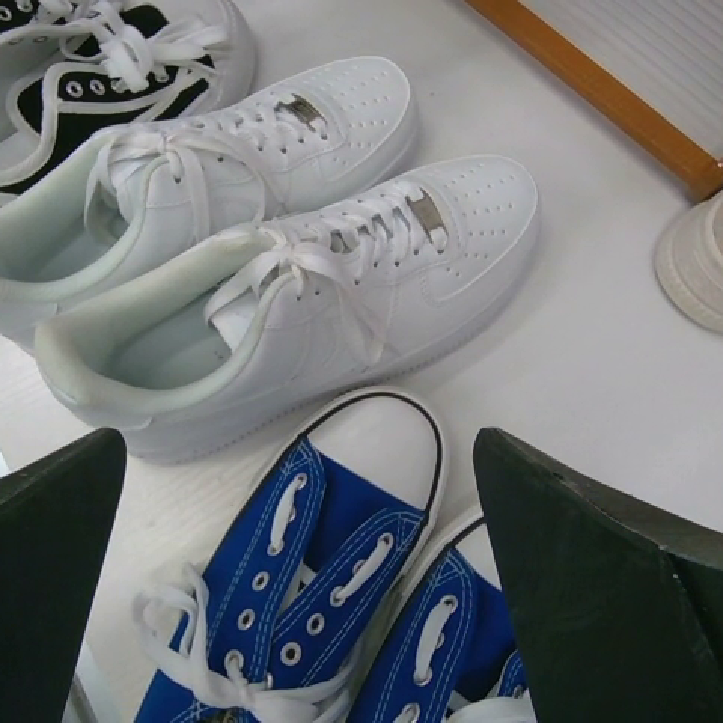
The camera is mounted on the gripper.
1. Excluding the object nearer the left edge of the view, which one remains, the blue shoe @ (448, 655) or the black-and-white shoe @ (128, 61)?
the blue shoe
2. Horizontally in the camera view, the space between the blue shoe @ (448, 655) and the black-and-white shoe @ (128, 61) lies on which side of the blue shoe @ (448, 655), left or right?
left
